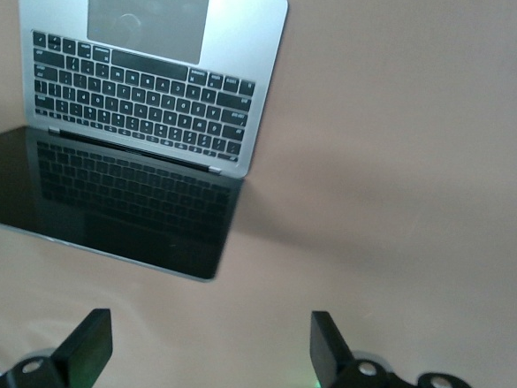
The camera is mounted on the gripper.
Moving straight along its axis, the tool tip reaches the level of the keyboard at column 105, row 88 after 10.9 inches.
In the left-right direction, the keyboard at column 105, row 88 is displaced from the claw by 5.8 inches left.
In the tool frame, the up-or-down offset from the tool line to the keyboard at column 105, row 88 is 6.3 inches up.
